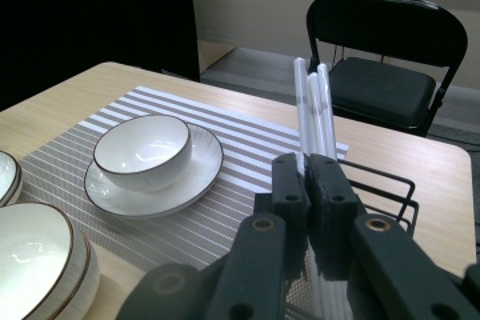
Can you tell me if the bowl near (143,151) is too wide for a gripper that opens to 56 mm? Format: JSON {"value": true}
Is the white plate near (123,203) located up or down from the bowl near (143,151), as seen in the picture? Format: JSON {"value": "down"}
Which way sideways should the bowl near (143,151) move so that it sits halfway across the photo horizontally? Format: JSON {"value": "right"}
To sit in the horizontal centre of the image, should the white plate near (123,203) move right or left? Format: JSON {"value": "right"}
